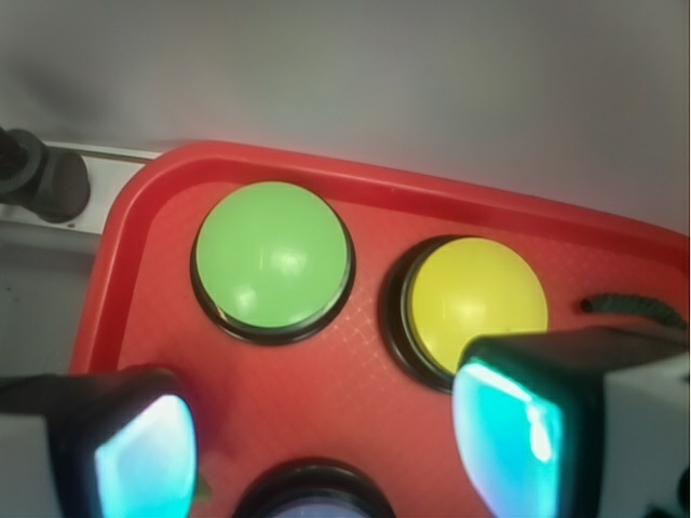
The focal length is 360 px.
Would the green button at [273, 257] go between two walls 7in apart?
yes

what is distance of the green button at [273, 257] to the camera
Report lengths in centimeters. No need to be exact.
I'd say 16cm.

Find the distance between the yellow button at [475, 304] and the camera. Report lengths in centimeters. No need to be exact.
About 17cm from the camera.

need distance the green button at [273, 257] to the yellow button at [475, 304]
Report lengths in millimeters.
Best guess: 97mm.

